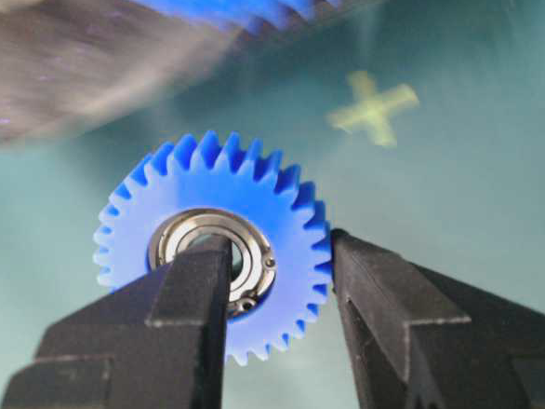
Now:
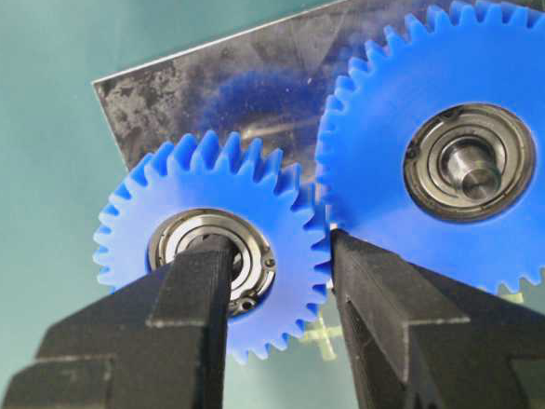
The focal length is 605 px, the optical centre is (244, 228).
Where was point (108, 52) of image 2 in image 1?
out of view
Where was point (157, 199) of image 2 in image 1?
moved
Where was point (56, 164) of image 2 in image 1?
out of view
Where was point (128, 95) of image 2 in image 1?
out of view
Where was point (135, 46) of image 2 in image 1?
out of view
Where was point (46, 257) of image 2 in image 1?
out of view
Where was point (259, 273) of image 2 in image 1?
moved
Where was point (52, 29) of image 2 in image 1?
out of view
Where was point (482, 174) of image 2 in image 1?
out of view
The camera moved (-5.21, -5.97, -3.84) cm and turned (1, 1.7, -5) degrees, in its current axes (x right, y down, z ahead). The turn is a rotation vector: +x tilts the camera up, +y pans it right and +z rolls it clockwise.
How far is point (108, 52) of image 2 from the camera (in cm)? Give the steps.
Match in image 1: out of view, so can't triangulate
Estimated depth ≈ 22.7 cm
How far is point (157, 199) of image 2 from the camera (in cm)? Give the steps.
Match in image 1: it moved, so can't triangulate
Estimated depth ≈ 16.6 cm
